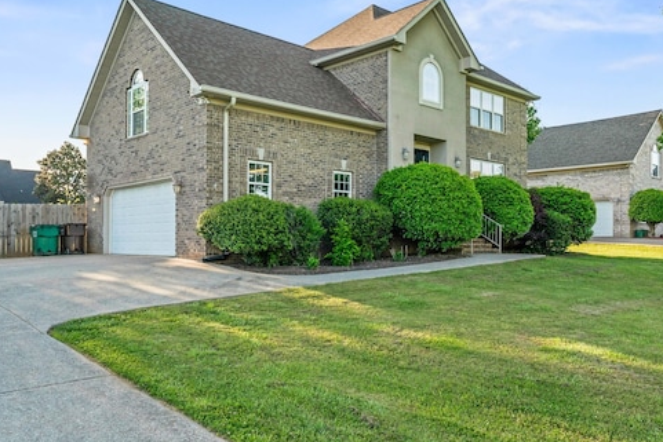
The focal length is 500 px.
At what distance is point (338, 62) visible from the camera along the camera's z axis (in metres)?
17.5

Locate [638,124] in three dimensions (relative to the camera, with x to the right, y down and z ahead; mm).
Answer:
(19362, -6061, 31128)

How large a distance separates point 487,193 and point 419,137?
298 cm

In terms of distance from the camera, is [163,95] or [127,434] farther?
[163,95]

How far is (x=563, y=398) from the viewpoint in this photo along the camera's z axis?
12.3 feet

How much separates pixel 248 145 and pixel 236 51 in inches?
163

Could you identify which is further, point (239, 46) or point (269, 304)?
point (239, 46)

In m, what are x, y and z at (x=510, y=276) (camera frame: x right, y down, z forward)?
(4.02, 1.24, 11.04)

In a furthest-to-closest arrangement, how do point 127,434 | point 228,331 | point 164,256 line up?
point 164,256, point 228,331, point 127,434

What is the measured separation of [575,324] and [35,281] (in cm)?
938

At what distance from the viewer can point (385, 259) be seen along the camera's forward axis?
568 inches

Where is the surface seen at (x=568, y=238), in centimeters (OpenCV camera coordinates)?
(808, 61, 1678)

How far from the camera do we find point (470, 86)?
19.1 metres

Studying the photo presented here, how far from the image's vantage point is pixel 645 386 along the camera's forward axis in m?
4.04

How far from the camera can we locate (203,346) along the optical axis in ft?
17.1

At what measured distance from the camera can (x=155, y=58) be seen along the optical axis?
15084mm

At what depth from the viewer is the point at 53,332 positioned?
584 centimetres

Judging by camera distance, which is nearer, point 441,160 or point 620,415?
point 620,415

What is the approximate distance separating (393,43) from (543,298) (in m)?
10.1

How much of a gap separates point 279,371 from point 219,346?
3.60 ft

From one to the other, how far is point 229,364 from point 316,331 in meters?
1.52

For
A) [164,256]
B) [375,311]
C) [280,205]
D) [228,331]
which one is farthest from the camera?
[164,256]

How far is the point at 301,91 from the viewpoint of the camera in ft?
49.6
